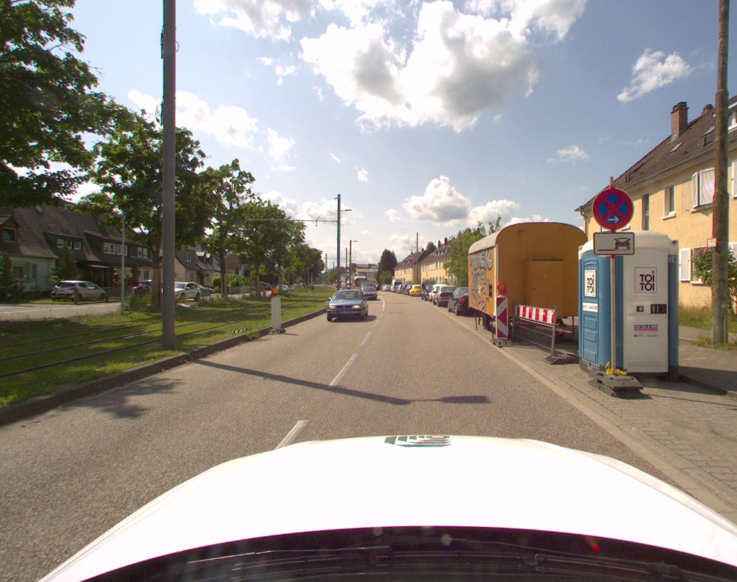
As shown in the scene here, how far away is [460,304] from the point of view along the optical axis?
18.7 metres

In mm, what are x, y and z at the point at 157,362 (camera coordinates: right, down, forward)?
(-3870, 1300, 7939)

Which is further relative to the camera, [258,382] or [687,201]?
[687,201]

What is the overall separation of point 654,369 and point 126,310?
2310cm

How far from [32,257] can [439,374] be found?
125 ft

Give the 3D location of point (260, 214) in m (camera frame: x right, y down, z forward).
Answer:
(-10.65, -7.69, 41.64)

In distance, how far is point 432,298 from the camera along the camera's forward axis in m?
32.4

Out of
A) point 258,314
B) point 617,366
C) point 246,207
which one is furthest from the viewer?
point 246,207

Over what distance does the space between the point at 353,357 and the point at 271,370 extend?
69.9 inches

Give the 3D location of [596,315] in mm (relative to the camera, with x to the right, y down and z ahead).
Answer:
(3627, 375, 5958)

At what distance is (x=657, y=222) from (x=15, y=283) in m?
39.9

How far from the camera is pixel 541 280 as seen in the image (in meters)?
9.48

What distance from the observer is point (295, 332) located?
13.7m

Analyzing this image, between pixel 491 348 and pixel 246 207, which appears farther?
pixel 246 207

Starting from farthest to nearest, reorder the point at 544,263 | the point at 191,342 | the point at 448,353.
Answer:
the point at 191,342 > the point at 544,263 > the point at 448,353

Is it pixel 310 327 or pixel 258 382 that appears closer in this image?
pixel 258 382

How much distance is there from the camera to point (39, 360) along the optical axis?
30.1 ft

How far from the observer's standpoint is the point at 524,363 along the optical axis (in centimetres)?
728

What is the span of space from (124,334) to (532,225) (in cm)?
1275

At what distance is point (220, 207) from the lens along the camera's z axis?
30101 millimetres

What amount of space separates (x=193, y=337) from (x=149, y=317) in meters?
9.40

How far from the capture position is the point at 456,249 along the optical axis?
56292 millimetres

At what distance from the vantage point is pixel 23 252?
33201mm
